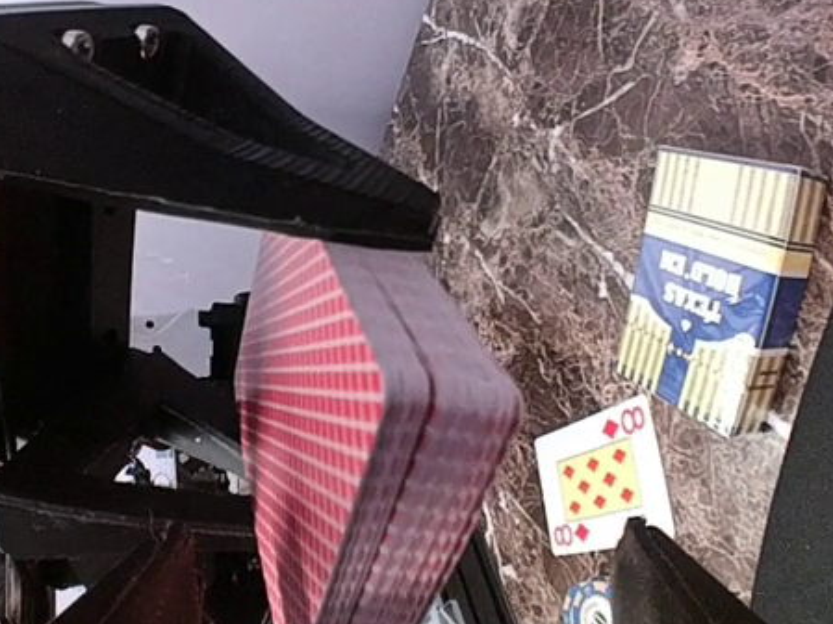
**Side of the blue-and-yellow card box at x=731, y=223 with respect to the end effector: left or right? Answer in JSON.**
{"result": "right"}

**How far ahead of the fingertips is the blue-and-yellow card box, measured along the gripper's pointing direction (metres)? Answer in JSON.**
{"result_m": 0.113}

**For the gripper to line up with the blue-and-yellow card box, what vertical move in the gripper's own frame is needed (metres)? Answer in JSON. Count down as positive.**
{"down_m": -0.011}

